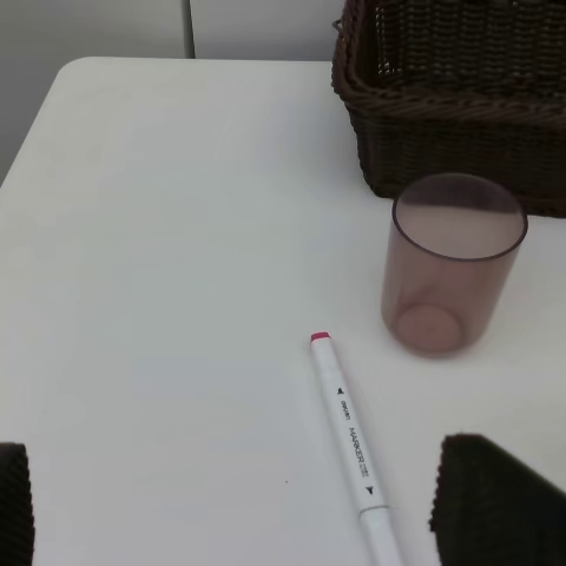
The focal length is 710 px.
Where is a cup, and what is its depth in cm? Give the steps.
Location: (460, 226)
Edge pixels: (406, 346), (477, 177)
Apparent size = √((477 - 406)² + (346 - 177)²) = 183 px
Real size ≈ 10.9 cm
Distance from the camera = focal length × real size / apparent size = 710 × 10.9 / 183 = 42.3 cm
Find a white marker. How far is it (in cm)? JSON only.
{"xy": [353, 447], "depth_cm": 40.3}
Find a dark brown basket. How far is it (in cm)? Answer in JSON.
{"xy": [452, 85], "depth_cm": 61.1}
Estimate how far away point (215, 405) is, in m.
0.436
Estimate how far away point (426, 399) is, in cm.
42.7
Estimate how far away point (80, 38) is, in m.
0.728
